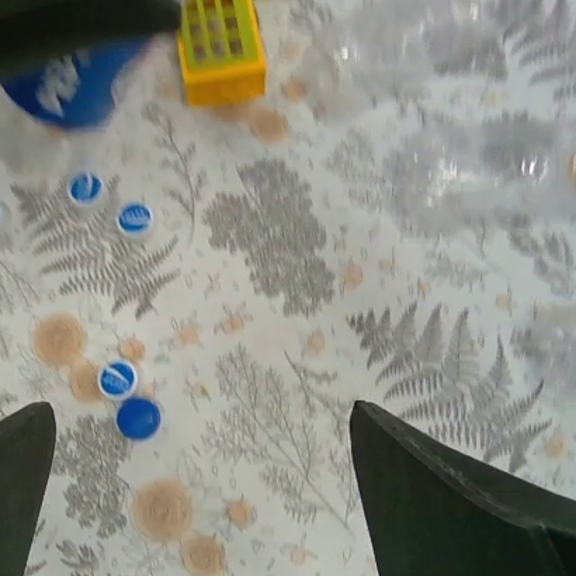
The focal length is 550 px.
**Relative to the gripper in the camera image, which side does the blue-and-white bottle cap at (x=117, y=378) leave unoccupied, right or left?**
right

**If I widen the canvas only on the side where the blue cap at (x=139, y=417) lies relative to the gripper, do I extend the right or left edge?**
left

**To slide the blue-and-white bottle cap at (x=117, y=378) away from the centre of the photo, which side of it should I push, right or left?**
right

